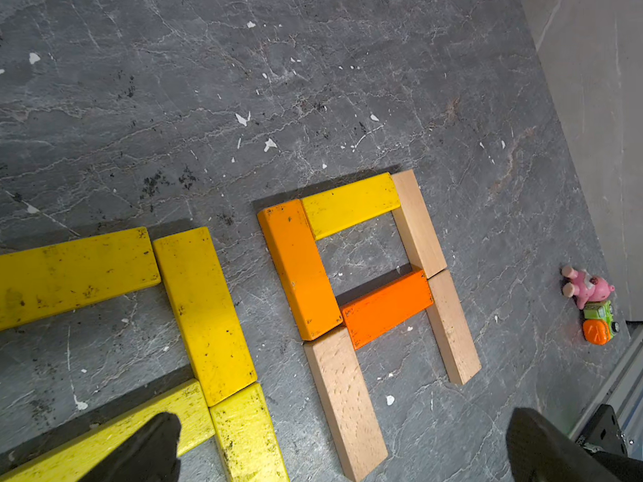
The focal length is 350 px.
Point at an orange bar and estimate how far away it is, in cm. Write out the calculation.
Location: (390, 305)
Endpoints: (378, 289), (396, 325)
Size in pixels = sqrt((396 - 378)**2 + (325 - 289)**2) = 40 px
Physical size ~ 3.0 cm
Depth = focal length * physical size / size in pixels = 350 * 3.0 / 40 = 26.2 cm
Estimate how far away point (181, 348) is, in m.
0.198
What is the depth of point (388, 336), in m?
0.280
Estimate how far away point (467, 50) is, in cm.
43.2
